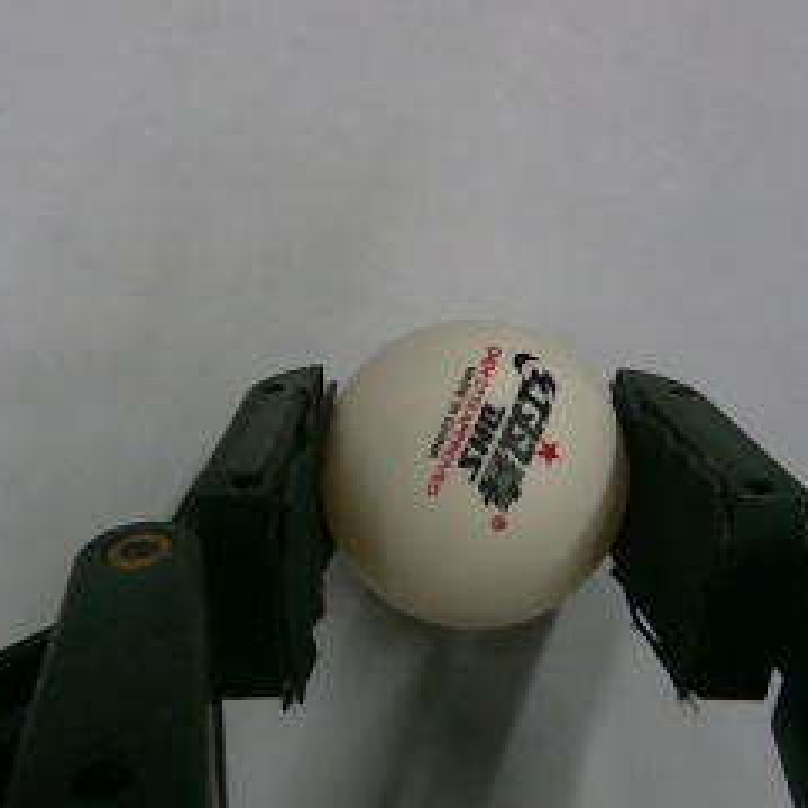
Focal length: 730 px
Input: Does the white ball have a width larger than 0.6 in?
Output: yes
